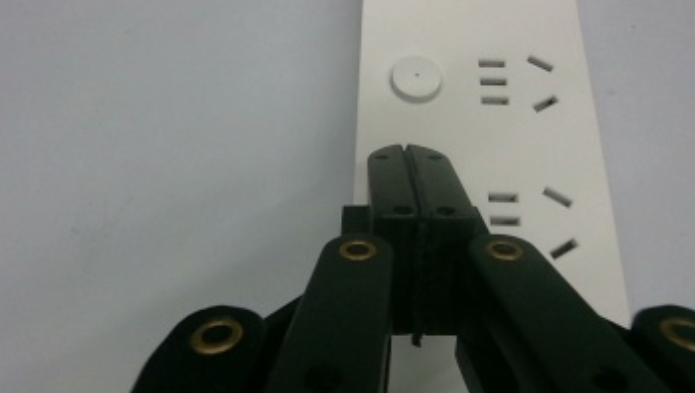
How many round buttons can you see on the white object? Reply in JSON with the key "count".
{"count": 1}
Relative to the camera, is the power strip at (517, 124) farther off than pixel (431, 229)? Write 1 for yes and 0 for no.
1
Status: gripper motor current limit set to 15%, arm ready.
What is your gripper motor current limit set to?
My gripper motor current limit is set to 15%.
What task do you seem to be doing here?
I seem to be reaching toward a white power strip with my gripper closed, perhaps to press its button.
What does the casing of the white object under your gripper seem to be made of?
White plastic
